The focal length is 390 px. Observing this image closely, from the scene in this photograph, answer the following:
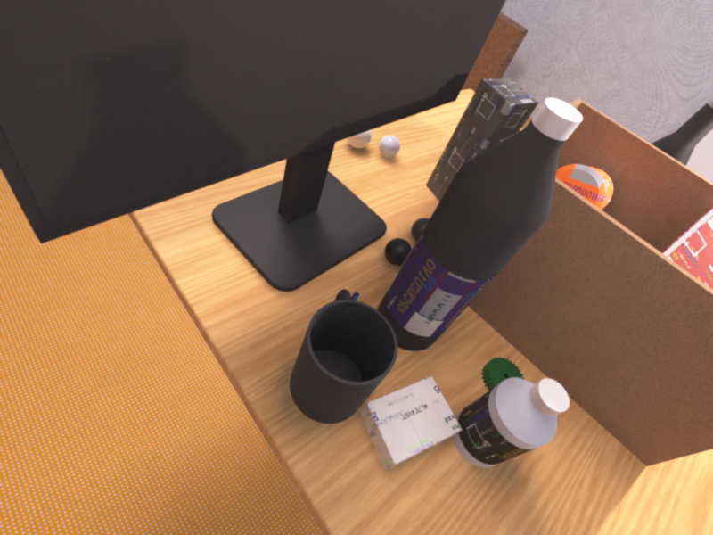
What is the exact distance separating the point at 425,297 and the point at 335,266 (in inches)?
6.69

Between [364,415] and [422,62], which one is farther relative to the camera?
[422,62]

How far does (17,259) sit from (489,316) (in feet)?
4.944

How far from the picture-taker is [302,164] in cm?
47.8

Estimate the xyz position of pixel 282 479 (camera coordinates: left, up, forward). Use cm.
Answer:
(21.2, -60.4, 110.9)

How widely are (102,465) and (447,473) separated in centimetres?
101.5

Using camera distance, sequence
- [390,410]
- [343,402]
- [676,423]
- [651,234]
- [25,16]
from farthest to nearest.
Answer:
[651,234], [676,423], [390,410], [343,402], [25,16]

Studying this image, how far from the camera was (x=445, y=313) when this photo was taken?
0.422 metres

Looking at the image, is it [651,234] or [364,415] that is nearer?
[364,415]

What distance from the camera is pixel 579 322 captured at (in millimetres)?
458

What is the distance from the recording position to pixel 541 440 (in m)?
0.355

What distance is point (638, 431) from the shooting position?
0.469 metres

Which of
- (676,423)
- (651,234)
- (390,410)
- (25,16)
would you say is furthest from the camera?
(651,234)

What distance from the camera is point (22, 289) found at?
48.56 inches

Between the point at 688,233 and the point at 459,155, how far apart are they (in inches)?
12.58

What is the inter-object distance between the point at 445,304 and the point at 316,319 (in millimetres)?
137

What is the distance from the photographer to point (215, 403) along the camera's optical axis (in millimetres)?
1183

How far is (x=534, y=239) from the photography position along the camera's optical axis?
17.73 inches

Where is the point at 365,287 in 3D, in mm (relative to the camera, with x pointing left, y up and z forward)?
(-13, -28, 534)

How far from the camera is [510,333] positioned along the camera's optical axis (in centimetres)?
53.5

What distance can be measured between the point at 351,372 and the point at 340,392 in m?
0.107

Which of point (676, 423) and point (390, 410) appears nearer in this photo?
point (390, 410)

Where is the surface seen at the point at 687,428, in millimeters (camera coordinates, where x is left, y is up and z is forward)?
(-364, -177, 427)
